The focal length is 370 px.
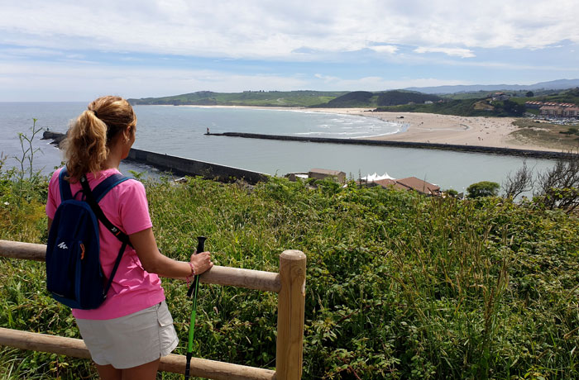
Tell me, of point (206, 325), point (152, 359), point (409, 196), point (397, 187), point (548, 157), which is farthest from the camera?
point (548, 157)

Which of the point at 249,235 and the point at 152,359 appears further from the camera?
the point at 249,235

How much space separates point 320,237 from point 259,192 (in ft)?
9.40

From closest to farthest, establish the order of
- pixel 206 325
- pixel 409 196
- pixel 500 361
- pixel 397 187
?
pixel 500 361
pixel 206 325
pixel 409 196
pixel 397 187

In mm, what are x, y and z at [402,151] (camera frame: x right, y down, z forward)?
(16974, -5782, 55781)

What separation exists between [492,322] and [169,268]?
7.24ft

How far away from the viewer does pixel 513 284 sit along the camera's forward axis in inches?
128

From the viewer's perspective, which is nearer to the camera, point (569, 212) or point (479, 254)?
point (479, 254)

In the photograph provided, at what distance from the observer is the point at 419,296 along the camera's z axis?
114 inches

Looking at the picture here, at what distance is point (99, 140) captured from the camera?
55.7 inches

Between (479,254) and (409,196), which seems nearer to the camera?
(479,254)

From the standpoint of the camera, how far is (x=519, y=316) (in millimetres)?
2703

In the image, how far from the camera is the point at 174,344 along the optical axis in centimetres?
171

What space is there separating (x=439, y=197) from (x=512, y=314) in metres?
2.45

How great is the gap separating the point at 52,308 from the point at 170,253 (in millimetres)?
1159

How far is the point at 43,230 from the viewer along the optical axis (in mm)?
4863

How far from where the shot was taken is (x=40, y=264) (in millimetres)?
3713

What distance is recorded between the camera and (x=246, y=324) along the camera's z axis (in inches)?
115

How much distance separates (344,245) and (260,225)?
4.69 ft

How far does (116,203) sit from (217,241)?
8.77ft

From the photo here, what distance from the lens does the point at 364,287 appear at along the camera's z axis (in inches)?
122

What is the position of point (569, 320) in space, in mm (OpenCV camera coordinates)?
(1991, 932, 2639)

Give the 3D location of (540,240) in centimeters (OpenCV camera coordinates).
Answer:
(268, 54, 396)
